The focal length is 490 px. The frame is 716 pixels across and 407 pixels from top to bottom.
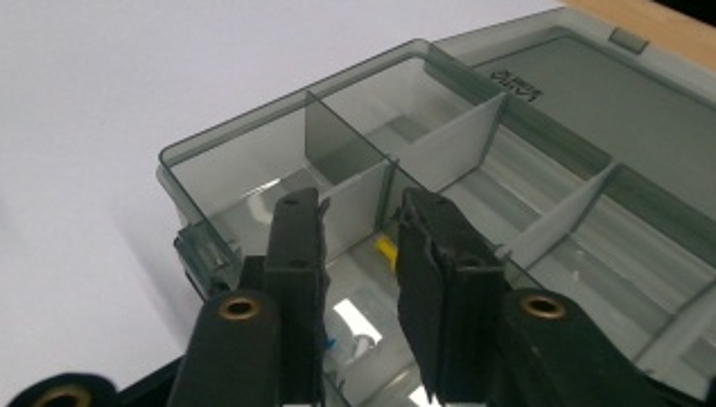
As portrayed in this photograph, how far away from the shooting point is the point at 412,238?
92 millimetres

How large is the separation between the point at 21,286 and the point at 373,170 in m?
0.137

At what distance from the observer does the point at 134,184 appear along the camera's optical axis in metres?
0.208

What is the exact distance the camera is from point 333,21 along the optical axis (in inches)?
12.11

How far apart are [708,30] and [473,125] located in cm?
28.2

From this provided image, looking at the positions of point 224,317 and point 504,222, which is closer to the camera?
point 224,317

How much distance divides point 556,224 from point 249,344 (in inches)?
5.63

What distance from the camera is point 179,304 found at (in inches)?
6.85

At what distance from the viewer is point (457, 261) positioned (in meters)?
0.076

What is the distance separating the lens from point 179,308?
0.173 metres

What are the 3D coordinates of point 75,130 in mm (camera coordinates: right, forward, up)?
(-137, 227, 36)

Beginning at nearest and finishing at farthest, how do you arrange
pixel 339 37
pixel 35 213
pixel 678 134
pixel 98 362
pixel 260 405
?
pixel 260 405 < pixel 98 362 < pixel 35 213 < pixel 678 134 < pixel 339 37

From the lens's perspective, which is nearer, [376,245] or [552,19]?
[376,245]

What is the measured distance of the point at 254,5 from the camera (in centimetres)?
31.2

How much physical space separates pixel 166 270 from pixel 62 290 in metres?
0.038

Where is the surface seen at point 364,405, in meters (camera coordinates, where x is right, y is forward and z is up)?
(0.002, 0.156, -0.064)

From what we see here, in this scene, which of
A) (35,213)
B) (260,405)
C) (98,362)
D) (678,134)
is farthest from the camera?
(678,134)

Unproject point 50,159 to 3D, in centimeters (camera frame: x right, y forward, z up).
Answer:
(-14.1, 21.3, 2.0)

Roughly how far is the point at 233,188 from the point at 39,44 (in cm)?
17.2

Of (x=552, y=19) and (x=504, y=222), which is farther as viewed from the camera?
(x=552, y=19)

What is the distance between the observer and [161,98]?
0.809 ft

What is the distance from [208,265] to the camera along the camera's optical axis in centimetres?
14.8

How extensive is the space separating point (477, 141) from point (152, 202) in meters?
0.140
